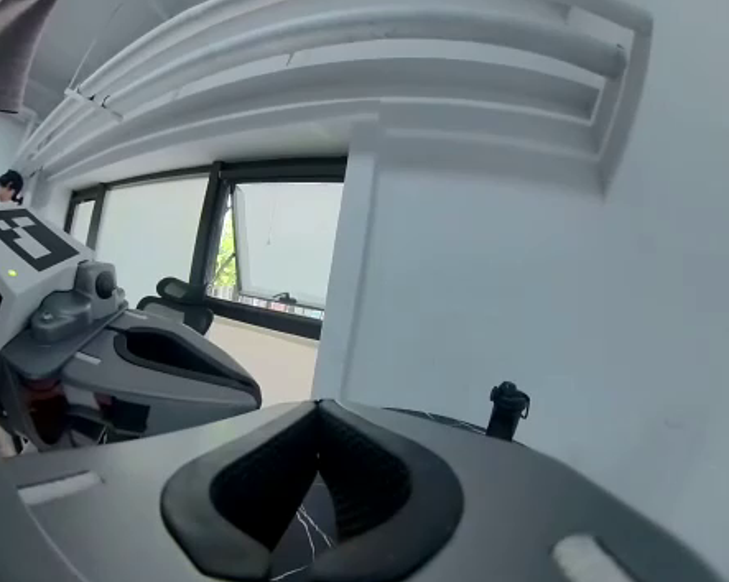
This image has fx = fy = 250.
Prompt: How far is the surface at [316, 129] from where the picture was taken? In cm, please.
Response: About 95.5 centimeters

Prompt: Along the viewing direction, how far away is the surface at [102, 217]? In cm, please.
Response: About 152.2 centimeters

Prompt: Distance from camera to the surface at [152, 244] minus distance to the surface at [489, 76]: what is it? In cm, please.
Response: About 62.2 centimeters

Prompt: How much distance separates the camera from the surface at [473, 398]? In cm, please.
Response: About 85.3 centimeters

Prompt: How much distance separates the camera from the surface at [334, 423]? In cm, please.
Response: About 9.5 centimeters

